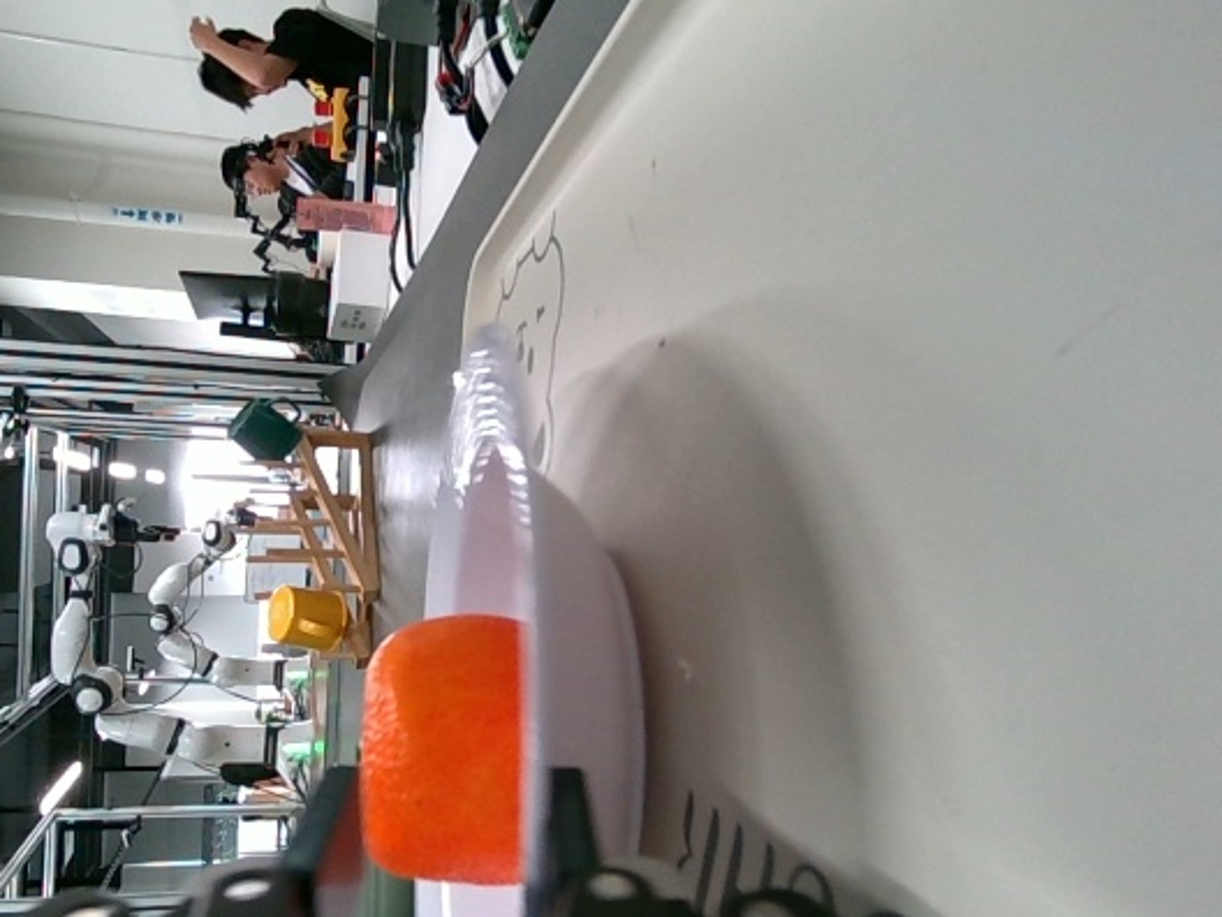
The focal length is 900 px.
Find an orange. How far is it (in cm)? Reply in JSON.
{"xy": [443, 684], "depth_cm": 19.6}
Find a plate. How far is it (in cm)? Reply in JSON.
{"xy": [582, 725], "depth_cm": 17.7}
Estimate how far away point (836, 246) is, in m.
0.146
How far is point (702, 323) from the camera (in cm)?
19.4
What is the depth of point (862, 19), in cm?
14.2
